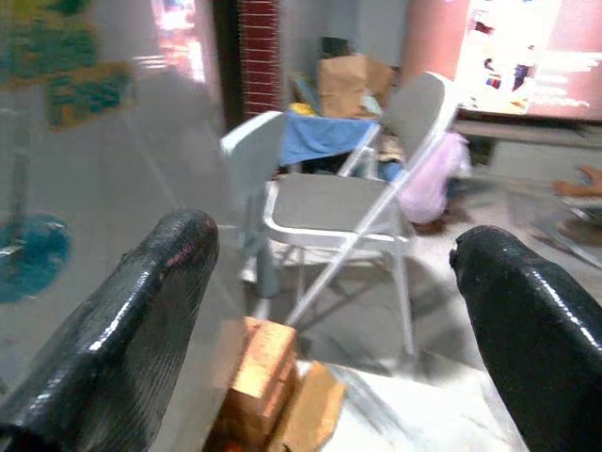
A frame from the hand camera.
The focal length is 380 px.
Please report the distance between the lens and pixel (358, 371). (Unit: inches)

41.4

I need to know which of pixel (92, 114) and pixel (387, 126) is farther from the camera.

pixel (387, 126)

Please tell me whether pixel (436, 119) or pixel (62, 40) is farther from the camera.

pixel (436, 119)

Quick one: pixel (481, 417) or pixel (187, 47), which is farther out from the camera?

pixel (481, 417)

